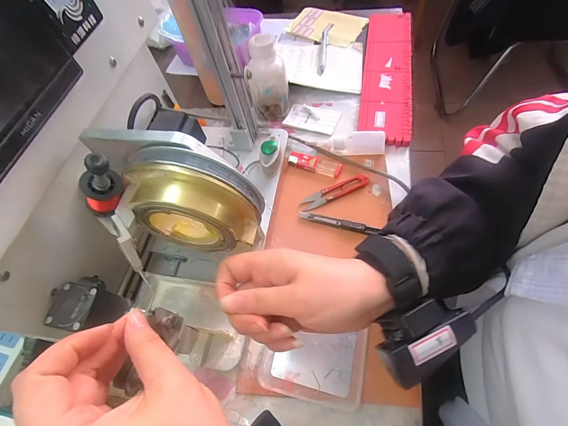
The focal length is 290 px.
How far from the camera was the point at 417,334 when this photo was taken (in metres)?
0.208

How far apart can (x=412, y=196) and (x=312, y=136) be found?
25.2 cm

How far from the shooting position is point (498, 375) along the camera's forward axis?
30.1 centimetres

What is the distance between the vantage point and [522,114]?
25.0cm

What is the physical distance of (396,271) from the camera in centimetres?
21.8

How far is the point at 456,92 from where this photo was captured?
132.1cm

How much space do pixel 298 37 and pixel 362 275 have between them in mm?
569

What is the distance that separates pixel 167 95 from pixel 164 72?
0.760 ft

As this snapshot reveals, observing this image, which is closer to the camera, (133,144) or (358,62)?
(133,144)

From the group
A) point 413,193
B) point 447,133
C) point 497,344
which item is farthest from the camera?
point 447,133

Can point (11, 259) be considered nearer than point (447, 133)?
Yes

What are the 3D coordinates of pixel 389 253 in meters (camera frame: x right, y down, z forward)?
(0.082, 0.032, 0.226)

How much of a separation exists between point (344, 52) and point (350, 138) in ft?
0.792

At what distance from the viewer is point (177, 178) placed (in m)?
0.220

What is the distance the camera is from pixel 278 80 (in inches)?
17.92

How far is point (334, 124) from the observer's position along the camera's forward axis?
1.616ft

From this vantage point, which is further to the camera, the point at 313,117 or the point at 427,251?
the point at 313,117

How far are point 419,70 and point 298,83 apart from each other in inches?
43.33

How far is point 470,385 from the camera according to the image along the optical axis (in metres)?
0.344

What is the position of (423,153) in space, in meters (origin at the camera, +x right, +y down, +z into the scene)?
(0.589, -0.251, 1.232)

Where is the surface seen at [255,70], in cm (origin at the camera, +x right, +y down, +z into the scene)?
(-4.3, -21.7, 44.3)

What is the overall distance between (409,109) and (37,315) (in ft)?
1.776

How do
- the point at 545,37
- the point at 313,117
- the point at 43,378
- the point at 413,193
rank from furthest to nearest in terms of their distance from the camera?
the point at 545,37, the point at 313,117, the point at 413,193, the point at 43,378
